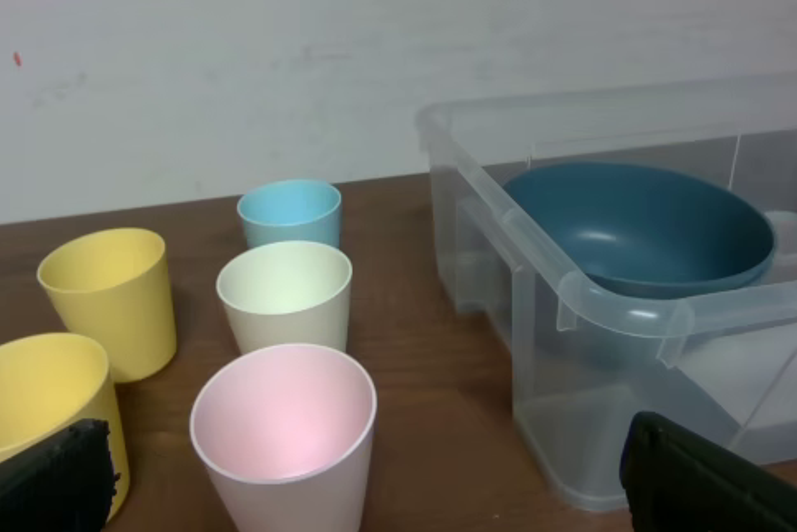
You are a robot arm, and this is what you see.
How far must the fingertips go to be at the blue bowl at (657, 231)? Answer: About 0.373 metres.
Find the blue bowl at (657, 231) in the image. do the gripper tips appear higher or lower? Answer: Lower.
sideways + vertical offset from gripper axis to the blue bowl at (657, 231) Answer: Right: 0.222 metres / down: 0.084 metres.
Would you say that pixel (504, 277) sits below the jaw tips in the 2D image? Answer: No.
